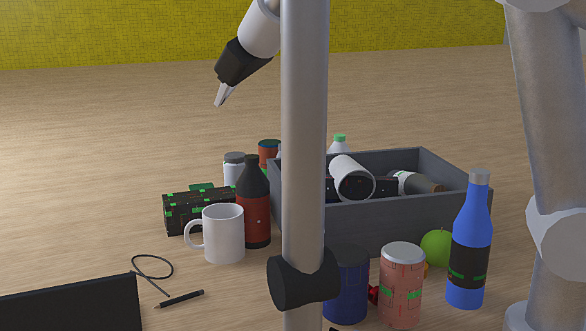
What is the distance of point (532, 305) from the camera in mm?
715

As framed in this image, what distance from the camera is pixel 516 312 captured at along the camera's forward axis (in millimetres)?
757

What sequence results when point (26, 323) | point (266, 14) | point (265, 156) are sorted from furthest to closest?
1. point (265, 156)
2. point (266, 14)
3. point (26, 323)

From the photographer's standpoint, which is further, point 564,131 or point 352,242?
point 352,242

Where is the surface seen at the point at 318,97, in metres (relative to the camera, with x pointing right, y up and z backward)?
(0.025, 0.065, -0.481)

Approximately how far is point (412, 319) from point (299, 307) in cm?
28.2

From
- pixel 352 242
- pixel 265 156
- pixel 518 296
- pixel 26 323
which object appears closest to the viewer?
pixel 26 323

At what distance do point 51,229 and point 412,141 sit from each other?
3.776 feet

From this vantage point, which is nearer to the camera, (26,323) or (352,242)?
(26,323)

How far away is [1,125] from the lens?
6.380 feet

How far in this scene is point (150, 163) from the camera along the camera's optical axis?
1515mm

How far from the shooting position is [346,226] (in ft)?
3.086

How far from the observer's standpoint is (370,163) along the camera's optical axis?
1235mm

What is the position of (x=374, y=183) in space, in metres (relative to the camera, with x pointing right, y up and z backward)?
(0.173, -0.039, -1.064)

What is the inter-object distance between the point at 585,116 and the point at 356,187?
52.9cm

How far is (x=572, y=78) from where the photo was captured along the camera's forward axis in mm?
590

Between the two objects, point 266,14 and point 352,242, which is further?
point 352,242

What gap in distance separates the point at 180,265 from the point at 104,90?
192.5 cm

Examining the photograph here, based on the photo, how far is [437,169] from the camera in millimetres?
1179

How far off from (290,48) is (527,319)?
1.791 feet

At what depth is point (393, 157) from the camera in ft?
4.086

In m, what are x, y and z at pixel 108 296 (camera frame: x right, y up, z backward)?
(-0.202, -0.143, -0.550)

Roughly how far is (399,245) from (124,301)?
0.412 meters
